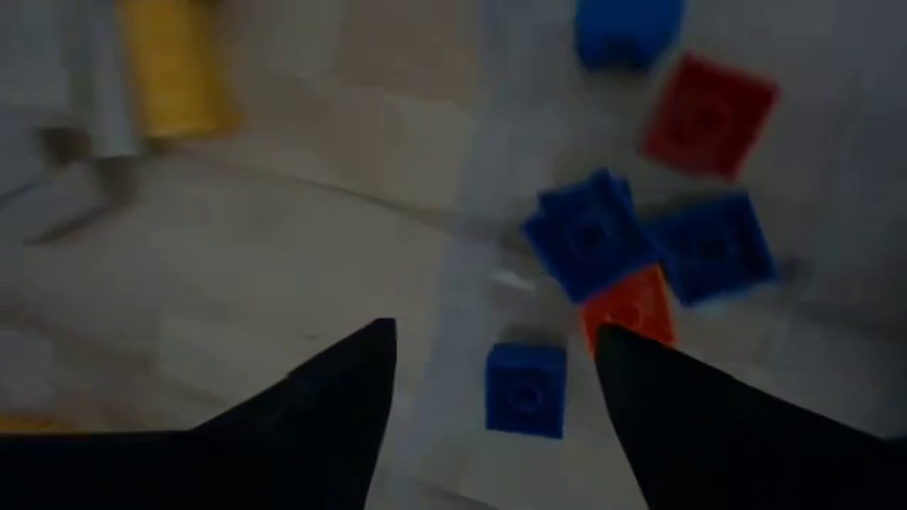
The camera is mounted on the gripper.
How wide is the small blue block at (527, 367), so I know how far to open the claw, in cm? Best guess: 3.2 centimetres.
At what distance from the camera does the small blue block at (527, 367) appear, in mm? The depth is 187 millimetres.
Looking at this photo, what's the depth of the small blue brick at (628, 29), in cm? About 14.4 centimetres from the camera.
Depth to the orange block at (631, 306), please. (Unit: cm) It's roughly 17.1 centimetres from the lens.
